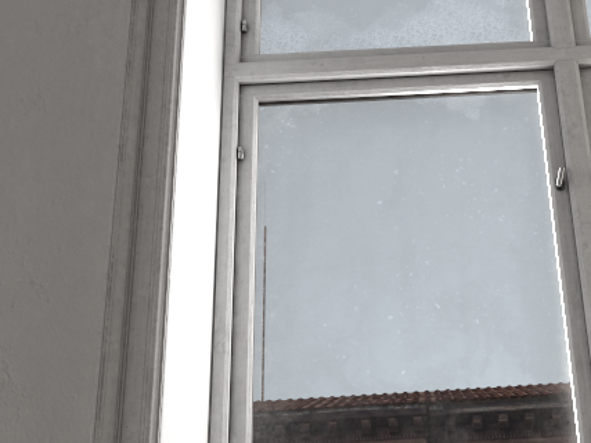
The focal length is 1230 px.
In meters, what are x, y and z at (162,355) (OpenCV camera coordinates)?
(-0.24, 0.25, 2.36)

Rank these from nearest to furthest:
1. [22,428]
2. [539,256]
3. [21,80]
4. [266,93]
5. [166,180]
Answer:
[22,428]
[166,180]
[21,80]
[539,256]
[266,93]

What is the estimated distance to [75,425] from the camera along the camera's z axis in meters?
2.32

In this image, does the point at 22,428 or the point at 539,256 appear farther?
the point at 539,256

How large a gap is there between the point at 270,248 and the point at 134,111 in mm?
582

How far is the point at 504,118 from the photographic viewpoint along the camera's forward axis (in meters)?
3.12

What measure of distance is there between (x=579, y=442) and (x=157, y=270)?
39.9 inches

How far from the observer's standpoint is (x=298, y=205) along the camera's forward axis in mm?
3062

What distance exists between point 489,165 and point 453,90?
0.24 metres

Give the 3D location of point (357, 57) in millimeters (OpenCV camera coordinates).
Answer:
(162, -429, 3201)

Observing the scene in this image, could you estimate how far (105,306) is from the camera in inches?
93.4

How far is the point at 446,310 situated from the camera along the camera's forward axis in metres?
2.88

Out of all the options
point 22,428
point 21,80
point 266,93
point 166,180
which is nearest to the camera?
point 22,428

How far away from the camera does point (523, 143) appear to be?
307 cm

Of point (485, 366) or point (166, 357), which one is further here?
point (485, 366)

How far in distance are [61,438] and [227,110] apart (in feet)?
3.66

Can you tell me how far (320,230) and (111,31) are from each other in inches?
27.4

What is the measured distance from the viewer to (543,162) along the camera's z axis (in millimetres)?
3043

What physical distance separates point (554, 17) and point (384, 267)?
841 mm

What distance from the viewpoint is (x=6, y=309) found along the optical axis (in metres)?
2.44

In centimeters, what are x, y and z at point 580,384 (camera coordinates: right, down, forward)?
(64, 37, 274)

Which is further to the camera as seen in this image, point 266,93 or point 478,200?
point 266,93

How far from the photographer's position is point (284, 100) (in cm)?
321
